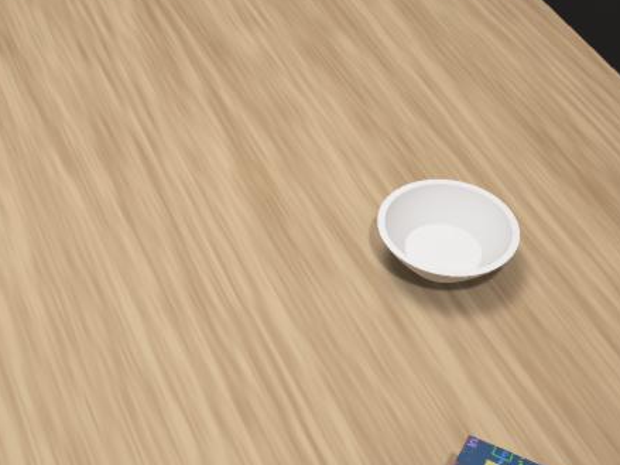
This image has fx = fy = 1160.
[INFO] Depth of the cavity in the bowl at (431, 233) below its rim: 21 mm
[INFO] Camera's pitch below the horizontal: 43°
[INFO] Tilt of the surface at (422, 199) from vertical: 36°
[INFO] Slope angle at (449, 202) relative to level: 53°
